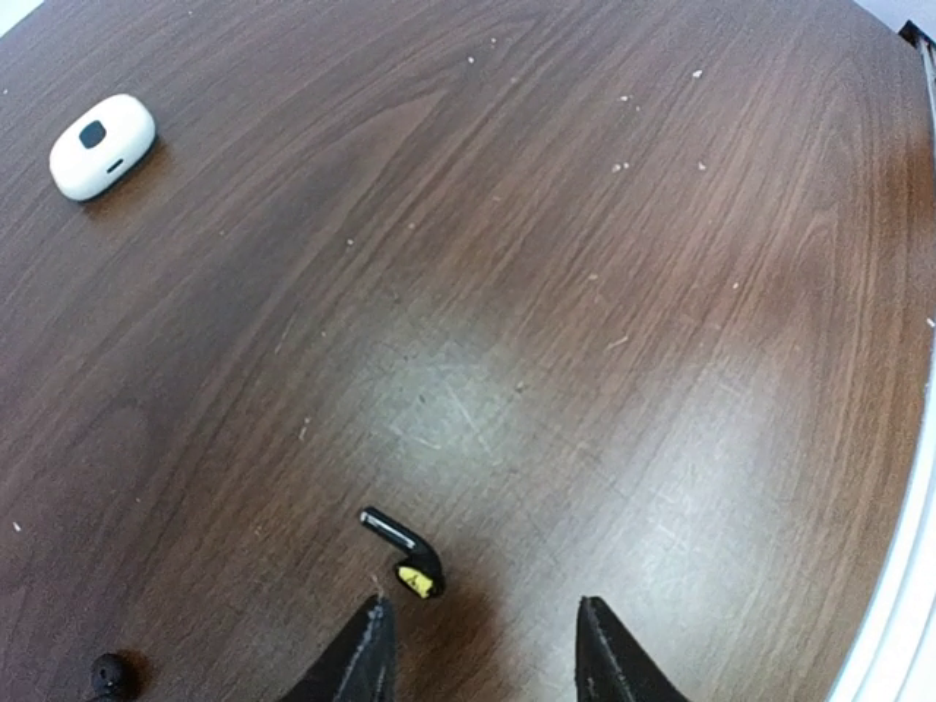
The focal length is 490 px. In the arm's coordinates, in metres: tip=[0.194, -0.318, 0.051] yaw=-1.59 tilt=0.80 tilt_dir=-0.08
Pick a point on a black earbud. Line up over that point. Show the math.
Black earbud: pixel (417, 571)
Where the gripper would land: (476, 600)
Offset right in the picture ≈ -0.016 m
Offset up in the picture ≈ 0.009 m
Picture right, in the arm's axes = (cos(yaw), sin(yaw)) = (cos(-1.59), sin(-1.59)) = (-0.019, -1.000)
Picture up, in the arm's axes = (-sin(yaw), cos(yaw)) = (1.000, -0.019)
Move = offset right × picture right + offset up × picture up = -0.016 × (-0.019, -1.000) + 0.009 × (1.000, -0.019) = (0.009, 0.016) m
New position = tip + move = (0.194, -0.318) + (0.009, 0.016) = (0.203, -0.302) m
Distance to move = √(0.009² + 0.016²) = 0.018 m
Lined up already (within 0.02 m)? 0.018 < 0.02, so yes
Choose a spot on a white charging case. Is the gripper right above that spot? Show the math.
White charging case: pixel (114, 132)
Where the gripper would land: (476, 600)
Offset right in the picture ≈ -0.158 m
Offset up in the picture ≈ 0.165 m
Picture right, in the arm's axes = (cos(yaw), sin(yaw)) = (cos(-1.59), sin(-1.59)) = (-0.019, -1.000)
Picture up, in the arm's axes = (-sin(yaw), cos(yaw)) = (1.000, -0.019)
Move = offset right × picture right + offset up × picture up = -0.158 × (-0.019, -1.000) + 0.165 × (1.000, -0.019) = (0.168, 0.155) m
New position = tip + move = (0.194, -0.318) + (0.168, 0.155) = (0.362, -0.163) m
Distance to move = √(0.168² + 0.155²) = 0.229 m
Lined up (within 0.02 m)? 0.229 ≥ 0.02, so no
